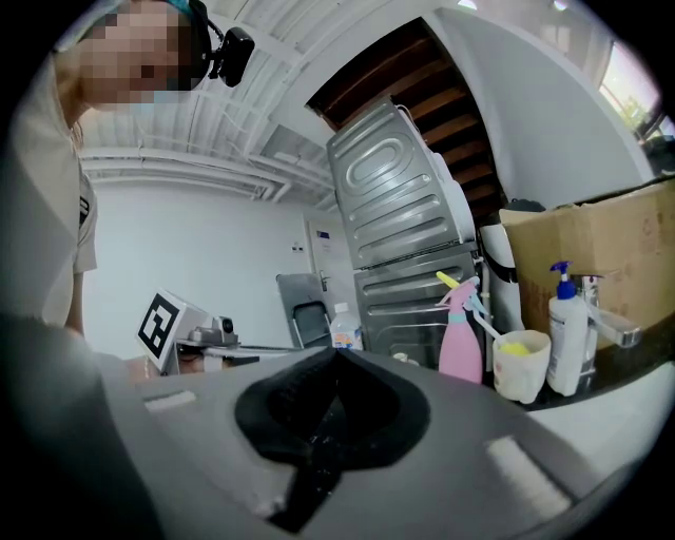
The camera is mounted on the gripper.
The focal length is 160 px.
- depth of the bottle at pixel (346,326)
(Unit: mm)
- I'd say 340 millimetres.
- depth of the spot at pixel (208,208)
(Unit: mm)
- I'd say 1511 millimetres.
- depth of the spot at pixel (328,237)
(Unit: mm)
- I'd say 2800 millimetres.
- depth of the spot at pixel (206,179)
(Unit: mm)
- I'd say 1432 millimetres.
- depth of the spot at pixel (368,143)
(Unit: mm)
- I'd say 656 millimetres.
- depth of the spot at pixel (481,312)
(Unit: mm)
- I'd say 235 millimetres.
